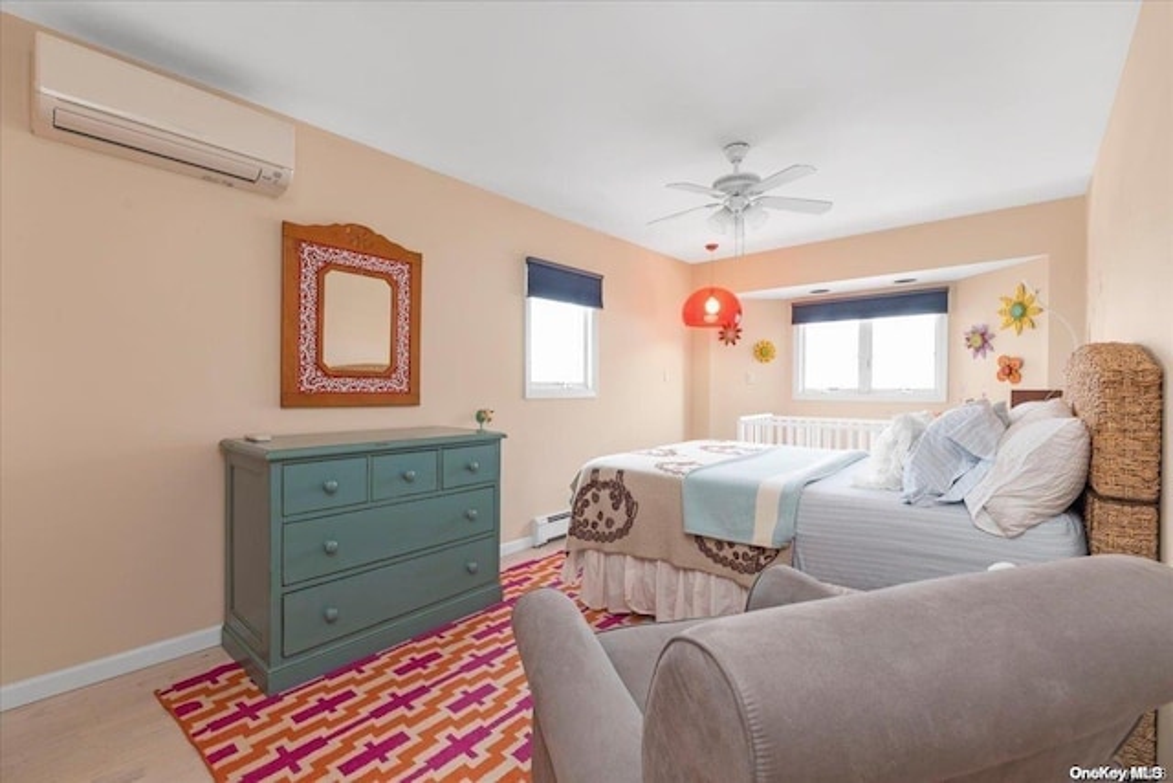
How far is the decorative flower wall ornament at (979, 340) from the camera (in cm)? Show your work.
Edge pixels: (980, 323), (979, 358)
Real span: about 28.0 cm
Span in the image = sqrt((980 - 979)^2 + (358 - 323)^2) = 35 px
Focal length: about 530 px
Distance = focal length * real span / span in the image = 530 * 28.0 / 35 = 424.0 cm
